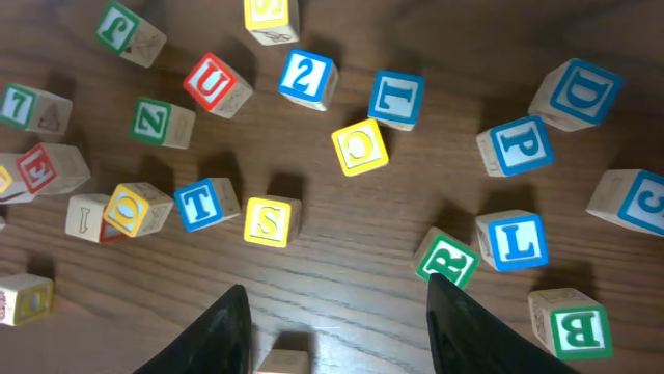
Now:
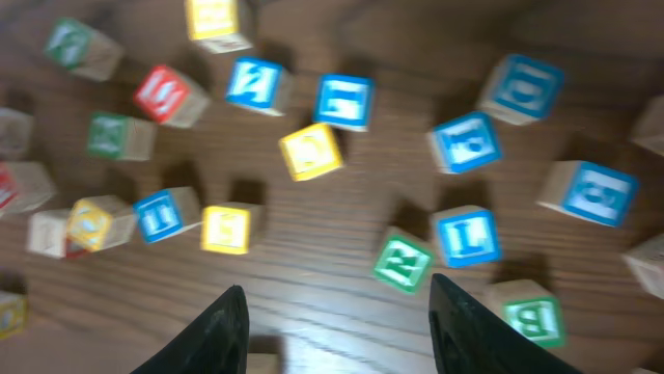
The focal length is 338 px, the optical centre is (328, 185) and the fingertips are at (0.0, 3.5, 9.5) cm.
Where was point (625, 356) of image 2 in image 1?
out of view
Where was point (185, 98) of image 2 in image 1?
[231, 87]
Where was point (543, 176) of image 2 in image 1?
[594, 184]
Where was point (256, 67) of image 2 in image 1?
[307, 60]
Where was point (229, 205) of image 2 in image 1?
[269, 197]
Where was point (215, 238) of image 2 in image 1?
[256, 230]
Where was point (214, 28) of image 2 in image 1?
[266, 19]
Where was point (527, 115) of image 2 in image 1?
[583, 121]
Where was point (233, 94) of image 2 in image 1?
[285, 85]
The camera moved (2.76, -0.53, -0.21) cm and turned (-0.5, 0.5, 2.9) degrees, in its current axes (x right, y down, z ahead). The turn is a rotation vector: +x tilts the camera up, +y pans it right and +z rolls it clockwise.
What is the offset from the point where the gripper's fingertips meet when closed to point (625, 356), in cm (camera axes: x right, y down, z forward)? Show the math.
Same point in image 1: out of view, so can't triangulate
Estimated depth: about 21.9 cm
Right of the camera: about 19.4 cm
Down from the camera: about 11.2 cm
From the fingertips = (right, down, depth) - fingertips = (19.4, 11.2, 21.9) - (0.0, 3.5, 9.5) = (19.4, 7.7, 12.4) cm
Would the fingertips close on that exact spot? no
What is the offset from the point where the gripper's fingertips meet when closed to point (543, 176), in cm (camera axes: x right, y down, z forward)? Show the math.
Same point in image 1: (594, 184)
Lens distortion: small
With the camera's turn undone = (594, 184) rotated by (0.5, -0.5, -2.9) degrees = (589, 168)
Parallax in x = 589 - 543 = 46 px
Pixels from centre = 589 - 328 = 261 px
Depth = (focal length * move right - pixels from centre * move ahead) / parallax = (338 * 2.76 - 261 * (-0.21)) / 46 = (932.88 - (-54.81)) / 46 = 987.69 / 46 = 21.5 cm
Right of the camera = (x - centre x) * depth / focal length = (543 - 328) * 21.5 / 338 = 13.7 cm
Down from the camera = (y - centre y) * depth / focal length = (176 - 185) * 21.5 / 338 = -0.6 cm
From the fingertips = (right, down, depth) - fingertips = (13.7, -0.6, 21.5) - (0.0, 3.5, 9.5) = (13.7, -4.1, 12.0) cm
Would the fingertips close on that exact spot? no
